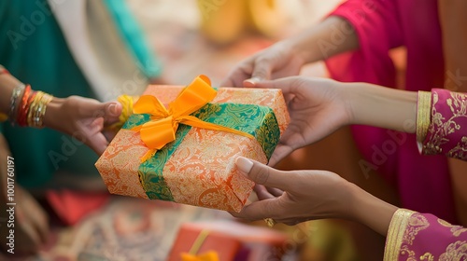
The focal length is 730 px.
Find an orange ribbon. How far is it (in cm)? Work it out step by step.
Location: (176, 116)
Opposite edges: (133, 130), (216, 94)
Span in the image = sqrt((216 - 133)^2 + (130 - 94)^2) = 90 px
Real span ≈ 11.0 cm
Distance from the camera = focal length * real span / span in the image = 730 * 11.0 / 90 = 89.2 cm
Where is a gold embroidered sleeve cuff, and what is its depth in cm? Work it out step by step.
Location: (423, 116)
Opposite edges: (420, 151), (425, 91)
Span in the image = sqrt((425 - 420)^2 + (151 - 91)^2) = 60 px
Real span ≈ 7.6 cm
Distance from the camera = focal length * real span / span in the image = 730 * 7.6 / 60 = 92.5 cm
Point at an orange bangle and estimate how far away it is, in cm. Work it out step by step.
Location: (23, 107)
Opposite edges: (20, 125), (28, 84)
Span in the image = sqrt((28 - 20)^2 + (125 - 84)^2) = 42 px
Real span ≈ 5.6 cm
Distance from the camera = focal length * real span / span in the image = 730 * 5.6 / 42 = 97.3 cm
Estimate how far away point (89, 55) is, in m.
1.24
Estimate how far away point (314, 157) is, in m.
1.03
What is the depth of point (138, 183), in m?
0.86
